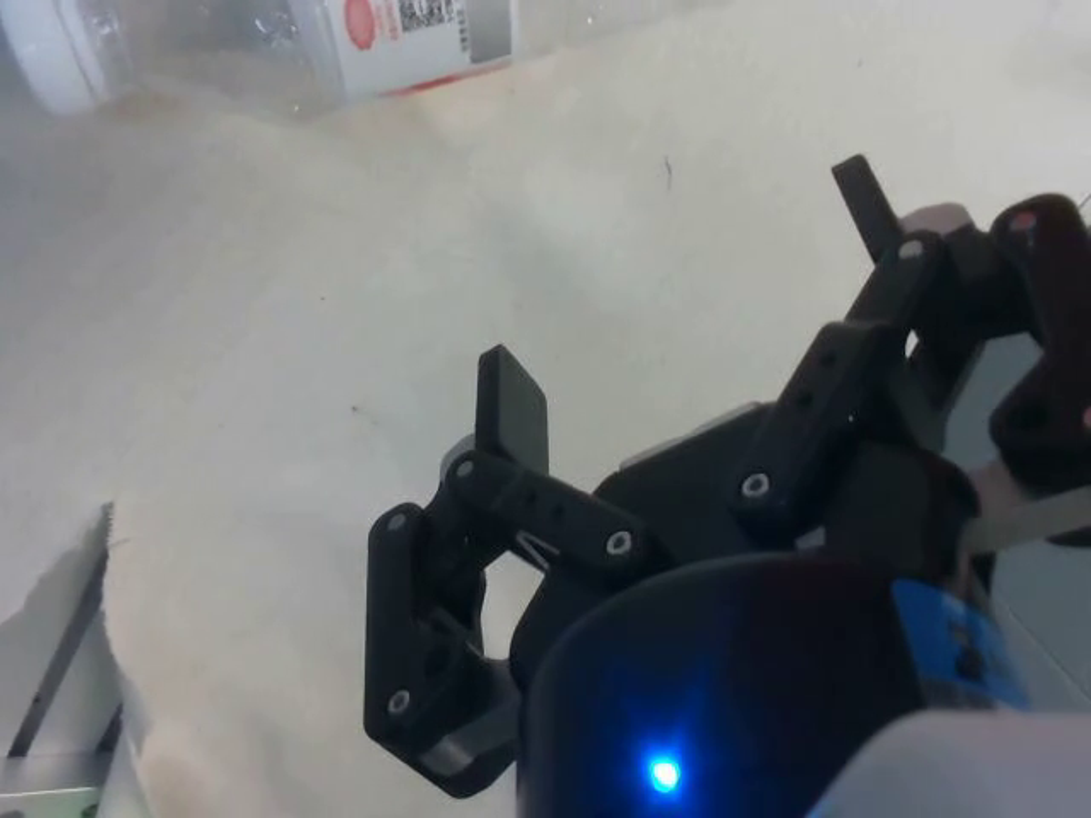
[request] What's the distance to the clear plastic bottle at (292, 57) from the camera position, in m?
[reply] 0.257 m from the camera.
